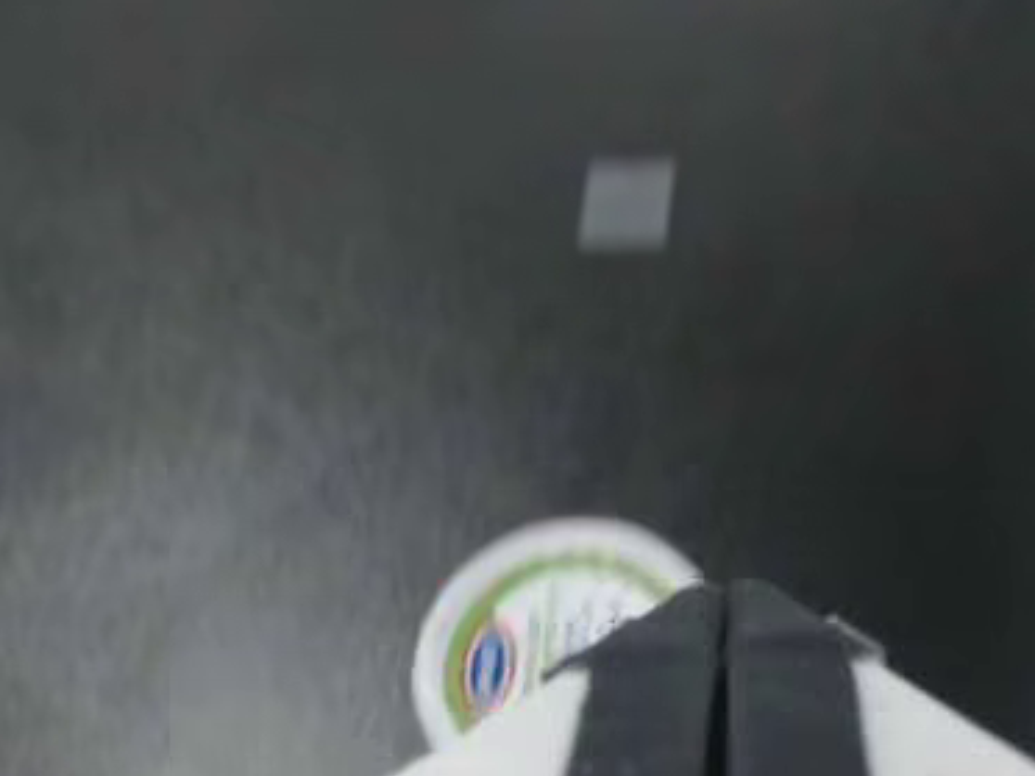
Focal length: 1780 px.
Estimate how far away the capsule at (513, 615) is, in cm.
29.5
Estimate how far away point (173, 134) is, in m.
0.40
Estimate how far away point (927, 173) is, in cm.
37.3
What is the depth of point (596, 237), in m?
0.38
